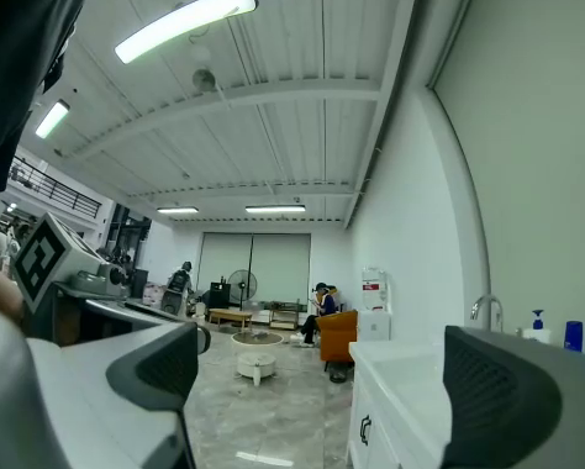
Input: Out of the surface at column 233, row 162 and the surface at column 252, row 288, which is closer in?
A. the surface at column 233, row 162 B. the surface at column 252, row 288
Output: A
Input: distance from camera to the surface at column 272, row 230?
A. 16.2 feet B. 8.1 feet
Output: A
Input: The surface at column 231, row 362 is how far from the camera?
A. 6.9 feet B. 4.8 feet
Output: A
